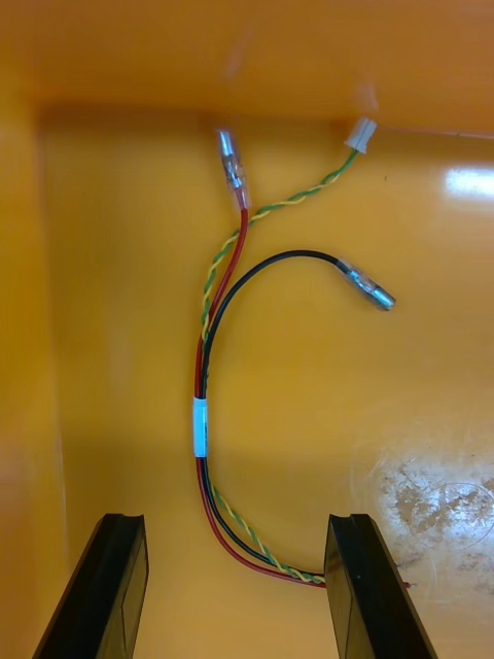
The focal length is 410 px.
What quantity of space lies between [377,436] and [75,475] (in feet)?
0.368

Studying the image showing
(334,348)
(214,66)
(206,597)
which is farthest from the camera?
(206,597)

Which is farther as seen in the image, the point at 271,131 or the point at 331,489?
the point at 331,489

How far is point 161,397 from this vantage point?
14.2 cm

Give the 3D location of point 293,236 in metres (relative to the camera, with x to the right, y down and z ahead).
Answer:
(0.017, -0.029, 0.127)

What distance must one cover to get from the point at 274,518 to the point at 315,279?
0.093 meters

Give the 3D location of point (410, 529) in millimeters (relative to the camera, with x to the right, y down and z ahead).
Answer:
(67, 78, 156)

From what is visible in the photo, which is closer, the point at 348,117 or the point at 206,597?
the point at 348,117

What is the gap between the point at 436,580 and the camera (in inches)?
6.43

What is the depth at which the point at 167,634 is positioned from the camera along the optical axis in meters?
0.173

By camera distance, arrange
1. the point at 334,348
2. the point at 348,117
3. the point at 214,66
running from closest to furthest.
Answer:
the point at 214,66 → the point at 348,117 → the point at 334,348

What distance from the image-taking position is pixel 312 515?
0.508 feet

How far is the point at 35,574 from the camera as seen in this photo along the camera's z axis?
14.5 centimetres

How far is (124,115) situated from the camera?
117 mm

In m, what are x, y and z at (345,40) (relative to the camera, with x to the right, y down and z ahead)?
(0.019, -0.052, 0.072)

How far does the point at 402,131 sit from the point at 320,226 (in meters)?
0.035

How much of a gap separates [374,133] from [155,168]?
0.065m

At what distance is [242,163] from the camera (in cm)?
12.1

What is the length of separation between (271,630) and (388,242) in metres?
0.166

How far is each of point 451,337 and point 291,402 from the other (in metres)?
0.058

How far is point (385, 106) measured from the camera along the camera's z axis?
0.337 feet

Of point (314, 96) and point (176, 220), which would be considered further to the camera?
point (176, 220)

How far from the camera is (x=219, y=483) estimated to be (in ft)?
0.497
